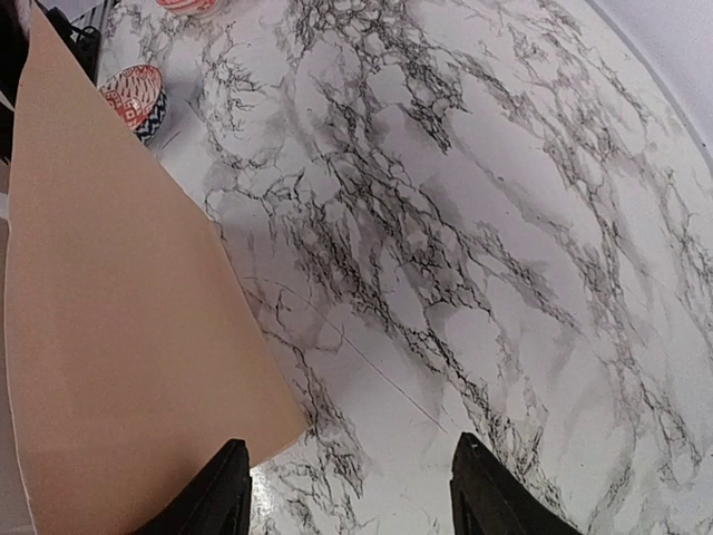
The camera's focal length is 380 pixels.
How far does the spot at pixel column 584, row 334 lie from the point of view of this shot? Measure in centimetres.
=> 28.1
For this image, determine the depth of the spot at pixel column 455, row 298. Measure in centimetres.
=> 30.3
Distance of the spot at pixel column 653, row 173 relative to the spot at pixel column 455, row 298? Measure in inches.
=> 10.5
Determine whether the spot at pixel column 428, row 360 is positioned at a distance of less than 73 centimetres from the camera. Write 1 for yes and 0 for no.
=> 1
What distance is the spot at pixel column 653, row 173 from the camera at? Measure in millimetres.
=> 308
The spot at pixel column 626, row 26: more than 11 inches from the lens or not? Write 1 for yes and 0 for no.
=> 1
